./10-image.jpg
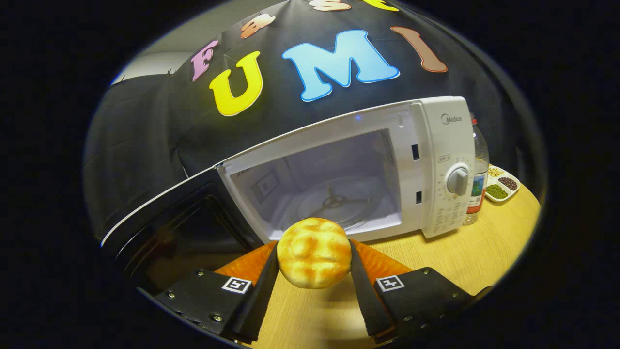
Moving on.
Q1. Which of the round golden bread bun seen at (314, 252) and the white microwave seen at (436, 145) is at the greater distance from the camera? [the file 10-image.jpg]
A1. the white microwave

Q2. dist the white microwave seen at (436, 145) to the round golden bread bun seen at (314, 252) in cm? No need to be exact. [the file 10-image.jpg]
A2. Somewhere around 17 cm.

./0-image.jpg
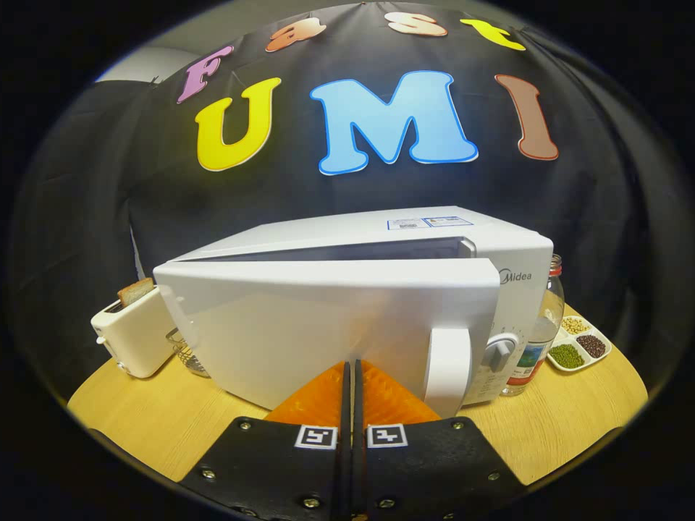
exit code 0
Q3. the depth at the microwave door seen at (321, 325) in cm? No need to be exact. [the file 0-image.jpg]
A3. It's roughly 14 cm from the lens.

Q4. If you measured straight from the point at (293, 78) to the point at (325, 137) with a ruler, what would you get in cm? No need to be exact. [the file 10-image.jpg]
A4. That's roughly 45 cm.

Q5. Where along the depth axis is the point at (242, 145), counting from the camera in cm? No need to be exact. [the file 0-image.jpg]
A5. 51 cm, roughly.

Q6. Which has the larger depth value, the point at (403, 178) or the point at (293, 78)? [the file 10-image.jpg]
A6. The point at (293, 78), by depth.

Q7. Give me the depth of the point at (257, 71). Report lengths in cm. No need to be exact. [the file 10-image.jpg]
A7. Close to 45 cm.

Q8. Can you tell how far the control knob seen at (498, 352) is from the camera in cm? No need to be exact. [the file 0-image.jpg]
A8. It's about 16 cm away.

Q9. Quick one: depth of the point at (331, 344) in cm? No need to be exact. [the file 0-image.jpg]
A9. Maybe 14 cm.

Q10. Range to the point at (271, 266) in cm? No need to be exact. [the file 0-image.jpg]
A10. I'd estimate 15 cm.

